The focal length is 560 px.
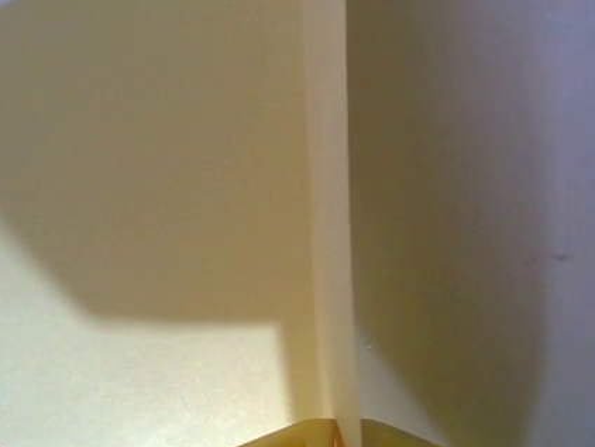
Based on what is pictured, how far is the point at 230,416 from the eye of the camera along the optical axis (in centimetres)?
11.7

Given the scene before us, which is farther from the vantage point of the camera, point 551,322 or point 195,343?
point 195,343

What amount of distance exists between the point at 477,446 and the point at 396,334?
20mm

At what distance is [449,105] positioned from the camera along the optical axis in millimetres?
64

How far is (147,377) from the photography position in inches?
4.74

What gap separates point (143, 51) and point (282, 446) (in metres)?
0.066

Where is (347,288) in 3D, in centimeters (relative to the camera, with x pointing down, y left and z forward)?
(1.0, -0.8, 8.7)

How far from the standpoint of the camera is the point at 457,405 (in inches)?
3.08

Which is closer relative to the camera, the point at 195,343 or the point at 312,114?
the point at 312,114

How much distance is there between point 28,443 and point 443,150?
13.0 cm

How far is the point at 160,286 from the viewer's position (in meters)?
0.110

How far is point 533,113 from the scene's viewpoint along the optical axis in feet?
0.184

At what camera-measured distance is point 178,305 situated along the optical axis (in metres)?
0.110

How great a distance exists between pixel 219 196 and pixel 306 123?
2.2 centimetres

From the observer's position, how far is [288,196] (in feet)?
0.308

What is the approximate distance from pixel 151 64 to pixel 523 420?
7.9 centimetres

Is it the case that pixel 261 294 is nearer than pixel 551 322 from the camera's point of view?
No

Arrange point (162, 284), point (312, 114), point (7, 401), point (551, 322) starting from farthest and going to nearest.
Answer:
point (7, 401), point (162, 284), point (312, 114), point (551, 322)

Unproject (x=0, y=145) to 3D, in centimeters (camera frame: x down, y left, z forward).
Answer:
(-1.5, 5.7, 11.1)

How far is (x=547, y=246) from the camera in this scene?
0.060m

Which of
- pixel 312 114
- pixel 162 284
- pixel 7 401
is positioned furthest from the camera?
pixel 7 401

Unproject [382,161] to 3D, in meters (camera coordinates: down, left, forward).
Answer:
(-0.008, -0.012, 0.075)

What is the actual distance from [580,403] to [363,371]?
4.0cm
